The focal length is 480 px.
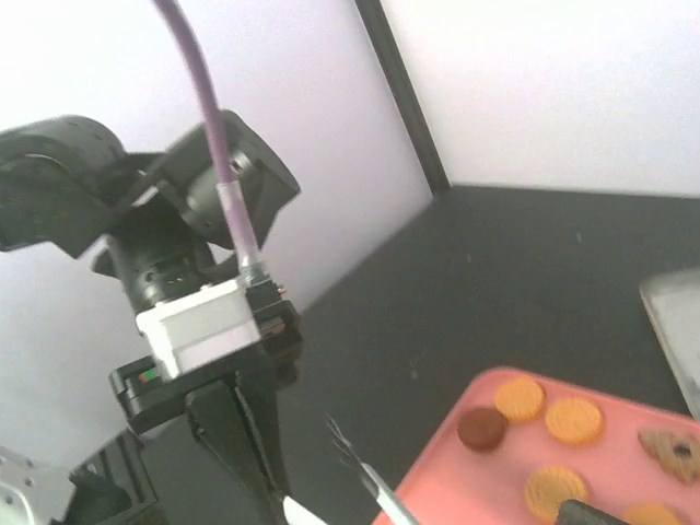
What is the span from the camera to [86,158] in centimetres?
25.5

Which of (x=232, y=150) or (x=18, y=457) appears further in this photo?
(x=18, y=457)

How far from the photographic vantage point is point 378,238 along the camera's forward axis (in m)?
0.946

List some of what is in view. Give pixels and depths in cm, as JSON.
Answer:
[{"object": "dark brown cookie", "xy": [482, 429], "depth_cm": 43.6}]

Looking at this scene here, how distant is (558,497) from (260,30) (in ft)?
2.404

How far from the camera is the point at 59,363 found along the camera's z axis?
26.11 inches

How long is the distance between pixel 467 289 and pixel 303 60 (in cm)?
46.9

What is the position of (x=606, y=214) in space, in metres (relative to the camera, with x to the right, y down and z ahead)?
(0.355, -0.066, 0.649)

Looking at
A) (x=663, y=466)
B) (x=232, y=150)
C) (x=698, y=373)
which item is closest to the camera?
(x=232, y=150)

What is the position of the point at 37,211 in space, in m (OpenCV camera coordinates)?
(-0.164, -0.027, 0.248)

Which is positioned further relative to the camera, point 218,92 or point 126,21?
point 218,92

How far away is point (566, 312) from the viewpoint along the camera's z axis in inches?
21.09

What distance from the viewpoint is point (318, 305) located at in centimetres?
78.7

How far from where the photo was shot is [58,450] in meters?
0.681

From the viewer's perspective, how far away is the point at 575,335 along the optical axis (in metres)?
0.502

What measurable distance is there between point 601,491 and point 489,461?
9.3 cm

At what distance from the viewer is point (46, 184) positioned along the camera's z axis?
0.243 m

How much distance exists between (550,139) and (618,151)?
105mm
